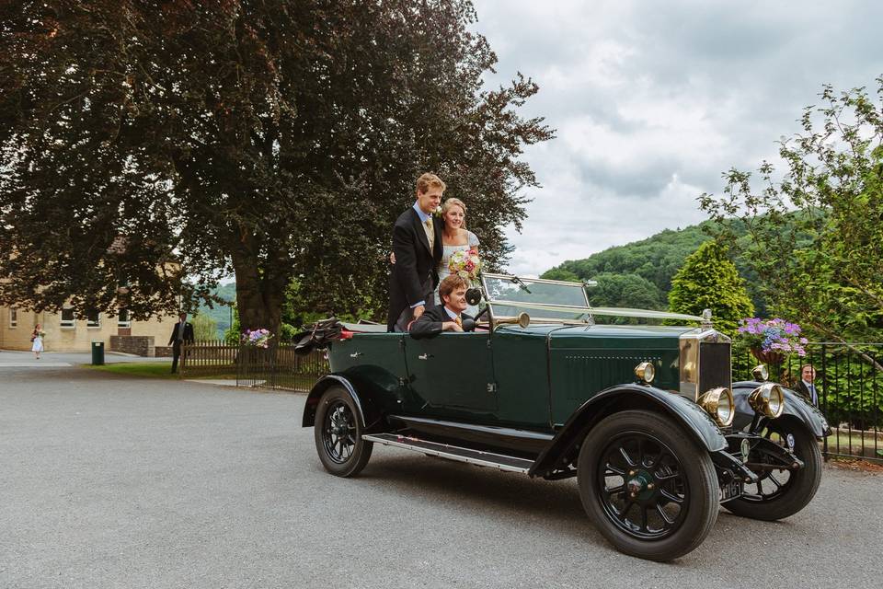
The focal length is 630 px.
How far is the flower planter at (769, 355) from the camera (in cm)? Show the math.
Edges: (750, 351), (785, 358)
Actual span ≈ 41.5 cm
Span in the image = √((785 − 750)² + (358 − 351)²) = 36 px
Distance = focal length × actual span ÷ span in the image = 630 × 41.5 ÷ 36 = 726.2 cm
